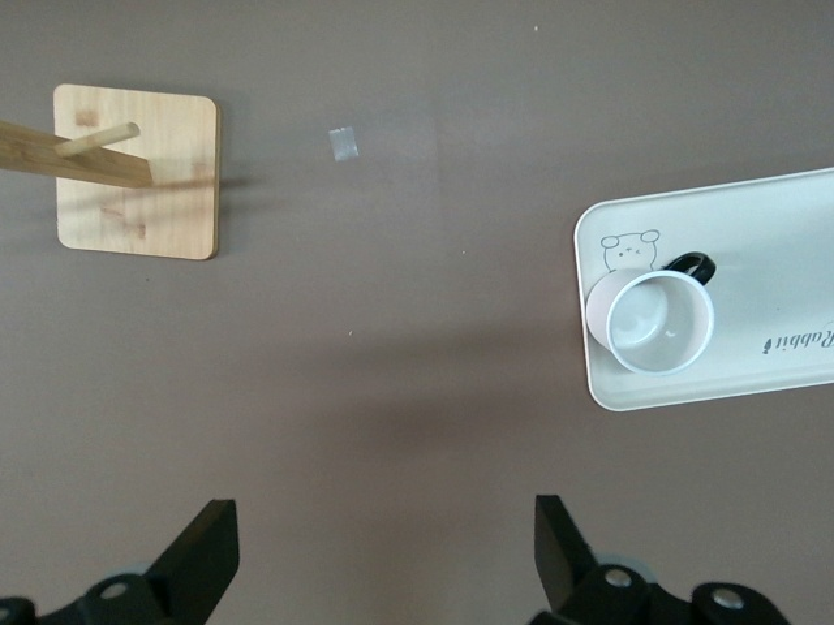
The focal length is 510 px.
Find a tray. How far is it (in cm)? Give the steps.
Pixel: (765, 231)
Edge pixels: (699, 189), (727, 396)
Apparent size = sqrt((727 - 699)**2 + (396 - 189)**2) = 209 px
Real size ~ 22.2 cm
Depth = focal length * real size / apparent size = 510 * 22.2 / 209 = 54.2 cm
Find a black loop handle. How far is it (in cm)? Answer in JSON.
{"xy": [693, 263], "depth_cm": 49.6}
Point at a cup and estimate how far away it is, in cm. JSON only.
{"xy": [653, 318], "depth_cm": 52.6}
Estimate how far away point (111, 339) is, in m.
0.541
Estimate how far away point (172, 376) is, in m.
0.546
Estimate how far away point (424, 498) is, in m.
0.562
